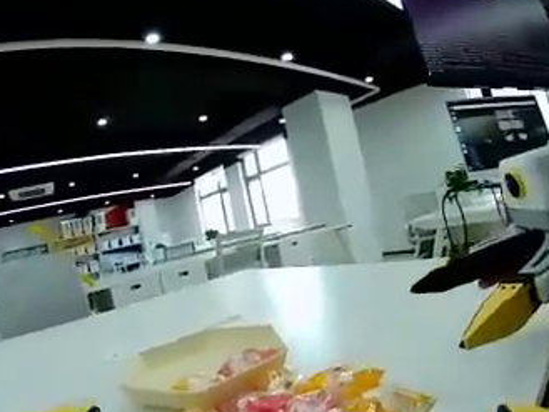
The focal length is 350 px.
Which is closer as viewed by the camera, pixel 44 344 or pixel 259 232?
pixel 44 344

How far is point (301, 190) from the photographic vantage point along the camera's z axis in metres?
4.71

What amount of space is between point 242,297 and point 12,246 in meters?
6.62

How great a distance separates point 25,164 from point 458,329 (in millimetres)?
5475

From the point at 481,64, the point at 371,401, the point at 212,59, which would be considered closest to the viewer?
the point at 371,401

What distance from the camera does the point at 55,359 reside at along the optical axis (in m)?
0.56

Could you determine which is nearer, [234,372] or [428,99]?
[234,372]

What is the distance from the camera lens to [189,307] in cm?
86.3

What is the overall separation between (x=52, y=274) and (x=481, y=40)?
71.87 inches

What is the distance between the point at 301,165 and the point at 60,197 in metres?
4.41

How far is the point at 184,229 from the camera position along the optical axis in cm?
577.6

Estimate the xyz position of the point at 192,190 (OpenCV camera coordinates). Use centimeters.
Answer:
(-136.8, -26.4, 582.2)

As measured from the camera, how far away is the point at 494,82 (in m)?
0.78

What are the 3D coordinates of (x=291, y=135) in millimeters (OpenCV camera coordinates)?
(221, -965, 4801)

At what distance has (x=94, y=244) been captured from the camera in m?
5.65

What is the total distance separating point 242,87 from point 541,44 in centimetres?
386.4

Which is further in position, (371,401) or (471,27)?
(471,27)

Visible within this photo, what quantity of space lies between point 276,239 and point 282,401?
9.840ft

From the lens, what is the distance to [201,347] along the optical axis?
0.47 meters

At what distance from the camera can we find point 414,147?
4691 mm

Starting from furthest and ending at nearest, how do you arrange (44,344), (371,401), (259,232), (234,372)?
(259,232) → (44,344) → (234,372) → (371,401)

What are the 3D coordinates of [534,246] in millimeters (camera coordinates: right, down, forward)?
(223, 29, 243)

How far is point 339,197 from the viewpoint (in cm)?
422.9
